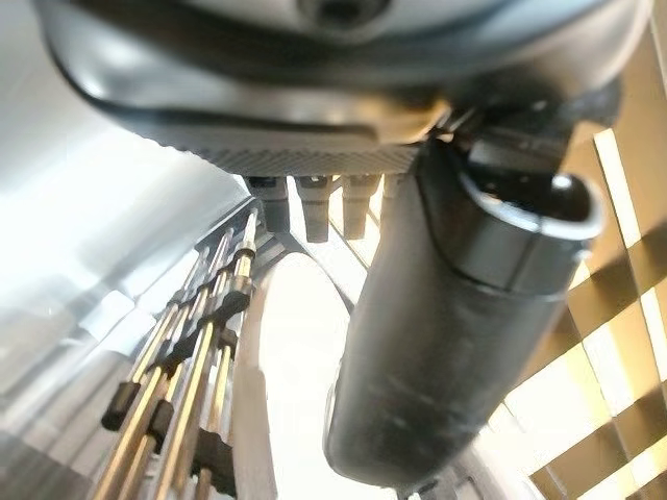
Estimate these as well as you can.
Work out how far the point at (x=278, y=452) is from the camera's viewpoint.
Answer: The camera is separated from the point at (x=278, y=452) by 11.5 cm.
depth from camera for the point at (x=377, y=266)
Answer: By my estimate, the point at (x=377, y=266) is 6.9 cm from the camera.
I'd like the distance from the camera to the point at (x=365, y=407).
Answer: The point at (x=365, y=407) sits 8.1 cm from the camera.
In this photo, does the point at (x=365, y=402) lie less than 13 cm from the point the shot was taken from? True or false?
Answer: True.
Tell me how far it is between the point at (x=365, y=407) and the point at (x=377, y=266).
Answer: The distance from the point at (x=365, y=407) to the point at (x=377, y=266) is 3.8 cm.
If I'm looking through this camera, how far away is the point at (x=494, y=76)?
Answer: The depth at the point at (x=494, y=76) is 4.3 cm.
